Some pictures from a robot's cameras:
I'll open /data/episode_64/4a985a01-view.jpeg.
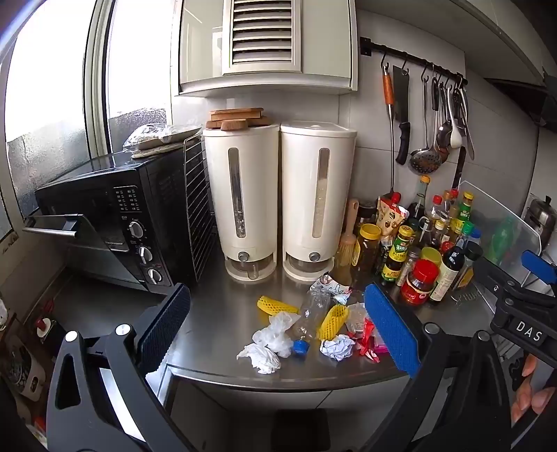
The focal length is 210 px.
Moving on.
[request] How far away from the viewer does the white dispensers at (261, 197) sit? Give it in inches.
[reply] 18.1
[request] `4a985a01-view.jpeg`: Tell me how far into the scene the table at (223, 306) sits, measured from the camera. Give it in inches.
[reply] 19.4
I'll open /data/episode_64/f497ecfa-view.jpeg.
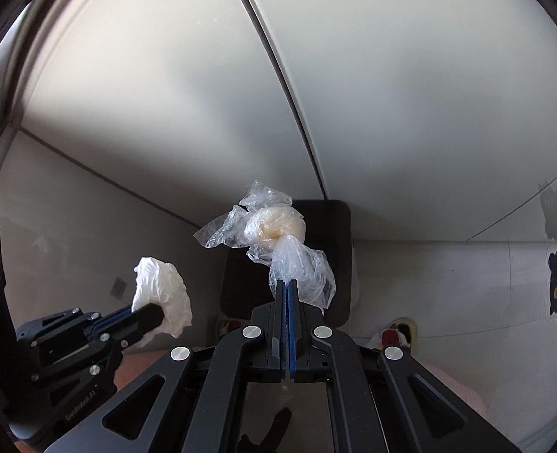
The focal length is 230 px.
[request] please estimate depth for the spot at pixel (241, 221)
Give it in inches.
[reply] 6.2
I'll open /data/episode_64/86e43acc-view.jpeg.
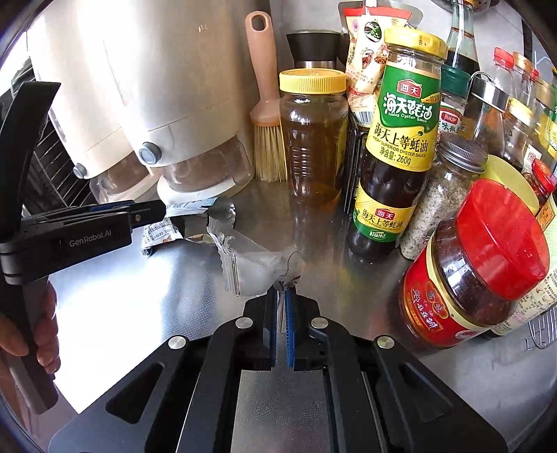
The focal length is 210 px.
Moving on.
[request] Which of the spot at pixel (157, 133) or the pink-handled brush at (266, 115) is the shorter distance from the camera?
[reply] spot at pixel (157, 133)
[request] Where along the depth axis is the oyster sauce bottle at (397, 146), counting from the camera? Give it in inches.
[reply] 4.1
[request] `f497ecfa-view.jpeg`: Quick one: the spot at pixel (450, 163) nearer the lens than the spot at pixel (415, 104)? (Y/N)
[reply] N
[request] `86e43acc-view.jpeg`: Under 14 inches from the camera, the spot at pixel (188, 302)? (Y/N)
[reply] Y
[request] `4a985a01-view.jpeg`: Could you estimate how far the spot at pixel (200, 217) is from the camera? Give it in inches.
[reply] 21.7
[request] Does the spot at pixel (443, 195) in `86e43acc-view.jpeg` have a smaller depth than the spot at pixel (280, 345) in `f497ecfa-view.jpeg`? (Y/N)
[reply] N
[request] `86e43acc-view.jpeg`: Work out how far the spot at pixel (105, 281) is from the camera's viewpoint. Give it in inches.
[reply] 7.7
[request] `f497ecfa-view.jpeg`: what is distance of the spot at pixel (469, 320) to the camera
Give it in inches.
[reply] 18.0
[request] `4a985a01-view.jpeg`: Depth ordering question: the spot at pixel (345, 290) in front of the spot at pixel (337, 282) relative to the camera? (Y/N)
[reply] Y
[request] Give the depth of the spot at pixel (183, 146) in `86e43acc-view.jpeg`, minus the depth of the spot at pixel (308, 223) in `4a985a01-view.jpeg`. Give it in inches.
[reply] -11.4
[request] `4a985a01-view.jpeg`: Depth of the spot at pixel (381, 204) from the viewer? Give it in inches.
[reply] 21.7
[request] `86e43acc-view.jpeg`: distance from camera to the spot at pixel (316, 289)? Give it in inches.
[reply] 6.9
